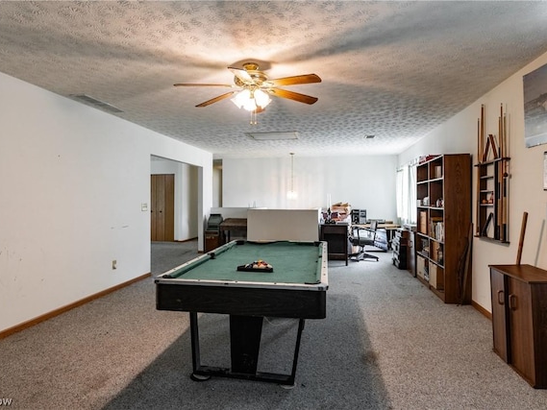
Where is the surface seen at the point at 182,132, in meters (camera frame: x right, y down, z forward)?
(-1.58, -1.26, 5.56)

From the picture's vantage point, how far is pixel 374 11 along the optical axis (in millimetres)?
2032

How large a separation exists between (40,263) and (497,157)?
16.1ft

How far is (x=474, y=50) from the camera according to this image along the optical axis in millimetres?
2615

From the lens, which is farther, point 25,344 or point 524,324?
point 25,344

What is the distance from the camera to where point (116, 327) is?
3.25 meters

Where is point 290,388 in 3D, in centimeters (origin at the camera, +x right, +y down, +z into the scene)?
(12, 127, 226)

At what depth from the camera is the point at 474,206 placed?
13.2ft

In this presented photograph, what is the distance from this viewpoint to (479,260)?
391 cm

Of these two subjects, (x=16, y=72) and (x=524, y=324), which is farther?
(x=16, y=72)

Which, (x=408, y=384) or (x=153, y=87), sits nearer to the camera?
(x=408, y=384)

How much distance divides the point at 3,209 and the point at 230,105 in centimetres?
259

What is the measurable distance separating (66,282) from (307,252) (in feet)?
9.18

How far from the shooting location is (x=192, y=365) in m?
2.42

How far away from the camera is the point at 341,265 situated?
6355 mm

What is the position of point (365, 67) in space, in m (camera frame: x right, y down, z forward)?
(0.82, -1.22, 2.93)

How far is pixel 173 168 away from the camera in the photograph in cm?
939

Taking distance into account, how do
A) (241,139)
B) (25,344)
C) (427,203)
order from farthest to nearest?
(241,139) > (427,203) > (25,344)

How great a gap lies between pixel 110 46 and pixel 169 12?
0.75m

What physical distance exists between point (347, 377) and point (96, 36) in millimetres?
3069

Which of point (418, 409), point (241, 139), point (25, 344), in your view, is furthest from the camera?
point (241, 139)

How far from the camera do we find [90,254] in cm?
409

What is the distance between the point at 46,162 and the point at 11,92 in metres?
0.74
